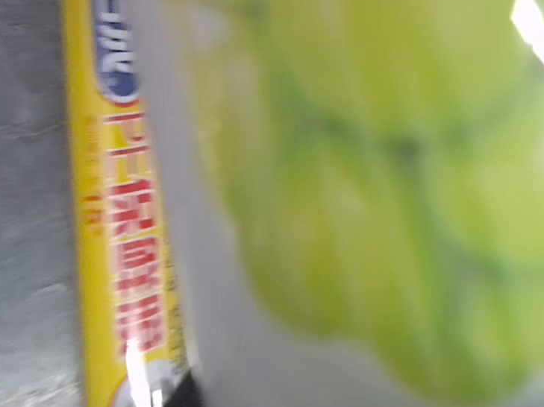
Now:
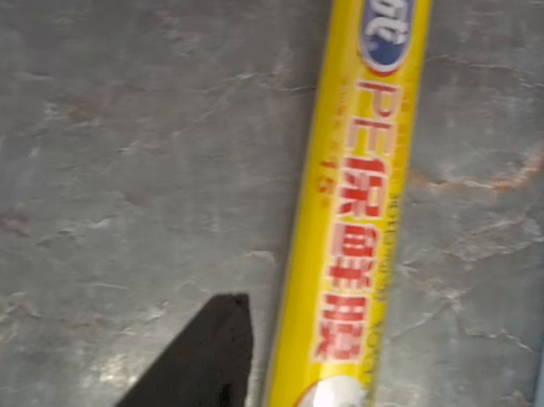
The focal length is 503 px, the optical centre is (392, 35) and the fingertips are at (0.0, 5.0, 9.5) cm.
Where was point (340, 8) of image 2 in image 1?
[73, 53]
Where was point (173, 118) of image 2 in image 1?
out of view
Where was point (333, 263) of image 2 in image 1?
[119, 278]
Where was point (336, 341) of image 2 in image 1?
[138, 337]
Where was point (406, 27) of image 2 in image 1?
[142, 55]
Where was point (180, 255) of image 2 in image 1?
out of view
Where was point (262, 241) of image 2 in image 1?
[48, 277]
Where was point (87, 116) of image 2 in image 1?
out of view
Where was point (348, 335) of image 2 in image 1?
[149, 329]
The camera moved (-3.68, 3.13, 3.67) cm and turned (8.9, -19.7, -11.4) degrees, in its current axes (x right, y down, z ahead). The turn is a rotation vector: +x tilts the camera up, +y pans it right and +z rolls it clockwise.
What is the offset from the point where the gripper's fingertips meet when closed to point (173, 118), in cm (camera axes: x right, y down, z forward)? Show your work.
In image 1: out of view, so can't triangulate
Estimated depth ~ 20.2 cm
Right of the camera = (x - centre x) * depth / focal length = (173 - 392) * 20.2 / 503 = -8.8 cm
Down from the camera = (y - centre y) * depth / focal length = (118 - 35) * 20.2 / 503 = 3.3 cm
From the fingertips = (right, down, depth) - fingertips = (-8.8, 3.3, 20.2) - (0.0, 5.0, 9.5) = (-8.8, -1.7, 10.7) cm
Is that point where the fingertips would close? no
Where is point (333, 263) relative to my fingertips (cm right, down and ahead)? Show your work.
In image 1: (119, 278)
Lens distortion: small
Corrected for the turn = (119, 278) rotated by (-8.9, 19.7, 11.4) degrees = (256, 301)
Parallax in x = 256 - 333 = -77 px
Pixels from centre = 256 - 392 = -136 px
Depth = (focal length * move right - pixels from centre * move ahead) / parallax = (503 * (-3.68) - (-136) * 3.67) / (-77) = (-1851.04 - (-499.12)) / (-77) = -1351.92 / (-77) = 17.6 cm
Right of the camera ~ -2.0 cm
Down from the camera ~ 7.5 cm
From the fingertips = (right, down, depth) - fingertips = (-2.0, 7.5, 17.6) - (0.0, 5.0, 9.5) = (-2.0, 2.5, 8.1) cm
Is that point where the fingertips would close? no
